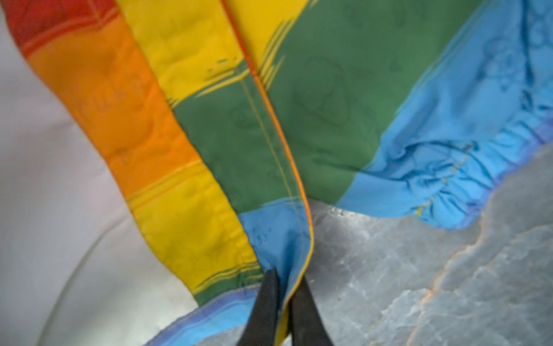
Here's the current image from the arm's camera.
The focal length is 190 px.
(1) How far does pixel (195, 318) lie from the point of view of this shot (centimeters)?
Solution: 10.8
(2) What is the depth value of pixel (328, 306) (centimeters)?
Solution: 10.7
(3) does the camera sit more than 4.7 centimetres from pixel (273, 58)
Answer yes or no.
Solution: yes
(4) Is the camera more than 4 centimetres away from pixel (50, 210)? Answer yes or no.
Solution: yes
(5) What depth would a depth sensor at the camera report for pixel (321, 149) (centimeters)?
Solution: 8.4
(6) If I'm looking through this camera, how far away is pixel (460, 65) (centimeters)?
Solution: 6.8
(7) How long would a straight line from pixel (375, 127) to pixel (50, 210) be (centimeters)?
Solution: 14.7
